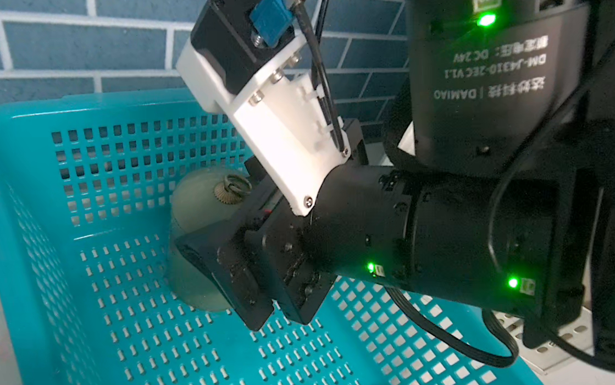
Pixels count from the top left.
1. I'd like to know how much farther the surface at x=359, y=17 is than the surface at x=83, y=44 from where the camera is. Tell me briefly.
The surface at x=359, y=17 is 13.6 cm farther back.
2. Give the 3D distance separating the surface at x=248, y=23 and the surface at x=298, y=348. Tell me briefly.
I'd say 24.5 cm.
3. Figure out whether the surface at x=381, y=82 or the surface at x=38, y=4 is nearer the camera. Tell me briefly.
The surface at x=38, y=4, by the look of it.
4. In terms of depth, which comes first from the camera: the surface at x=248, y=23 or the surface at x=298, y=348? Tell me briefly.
It's the surface at x=248, y=23.
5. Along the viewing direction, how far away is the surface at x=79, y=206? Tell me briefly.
Estimated at 29.2 cm.
